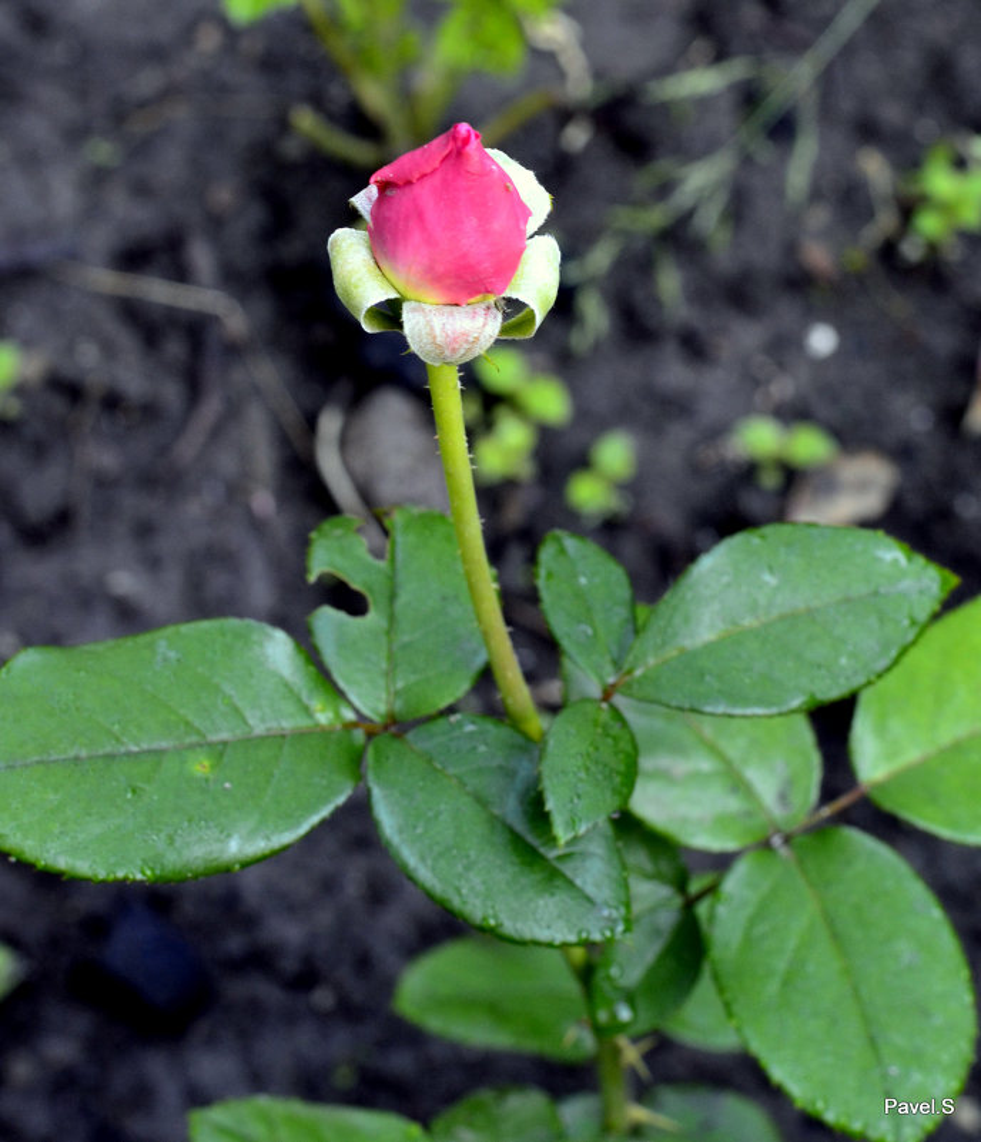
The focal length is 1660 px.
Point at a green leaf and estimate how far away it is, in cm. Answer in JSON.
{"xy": [784, 620], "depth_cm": 29.8}
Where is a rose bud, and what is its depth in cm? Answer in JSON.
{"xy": [448, 248], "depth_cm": 24.6}
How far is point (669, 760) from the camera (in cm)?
34.2
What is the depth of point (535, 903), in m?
0.28
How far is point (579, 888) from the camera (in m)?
0.28
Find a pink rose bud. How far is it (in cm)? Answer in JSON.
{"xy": [448, 221], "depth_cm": 24.4}
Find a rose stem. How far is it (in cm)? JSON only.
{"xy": [506, 662], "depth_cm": 29.3}
